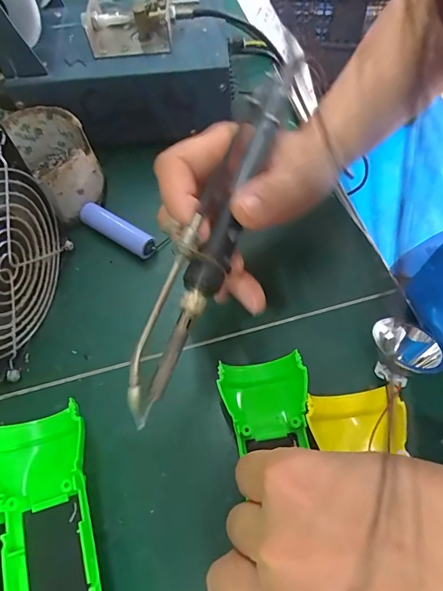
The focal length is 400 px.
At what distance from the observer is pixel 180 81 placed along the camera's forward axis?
313 mm

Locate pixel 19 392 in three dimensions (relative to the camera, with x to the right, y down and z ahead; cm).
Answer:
(-13.4, 6.4, 26.6)

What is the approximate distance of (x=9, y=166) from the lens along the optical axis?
22.7cm

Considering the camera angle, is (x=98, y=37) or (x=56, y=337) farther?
(x=98, y=37)

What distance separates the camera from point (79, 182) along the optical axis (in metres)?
0.304

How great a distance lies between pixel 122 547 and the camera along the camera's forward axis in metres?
0.220

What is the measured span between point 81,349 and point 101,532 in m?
0.114

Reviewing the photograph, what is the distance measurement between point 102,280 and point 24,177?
93mm

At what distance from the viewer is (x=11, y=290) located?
0.247 meters

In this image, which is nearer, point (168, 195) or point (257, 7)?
point (168, 195)

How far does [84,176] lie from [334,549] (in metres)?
0.284

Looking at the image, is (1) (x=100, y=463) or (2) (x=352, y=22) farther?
(2) (x=352, y=22)

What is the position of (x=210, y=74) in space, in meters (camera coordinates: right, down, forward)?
(-0.008, -0.171, 0.311)

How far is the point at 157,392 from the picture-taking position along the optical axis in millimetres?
185

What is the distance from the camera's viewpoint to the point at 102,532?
8.78 inches

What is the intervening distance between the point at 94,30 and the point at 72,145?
0.300 feet

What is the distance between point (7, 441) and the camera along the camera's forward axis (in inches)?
8.65

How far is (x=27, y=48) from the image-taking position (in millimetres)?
292

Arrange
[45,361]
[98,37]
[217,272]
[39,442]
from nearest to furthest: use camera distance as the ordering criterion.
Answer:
[217,272]
[39,442]
[45,361]
[98,37]

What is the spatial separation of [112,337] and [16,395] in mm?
71

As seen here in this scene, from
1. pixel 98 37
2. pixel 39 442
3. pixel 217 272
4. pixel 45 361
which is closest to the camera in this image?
pixel 217 272

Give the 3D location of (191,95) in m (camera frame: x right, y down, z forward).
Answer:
(-0.024, -0.162, 0.326)

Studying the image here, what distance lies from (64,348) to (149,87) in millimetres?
210
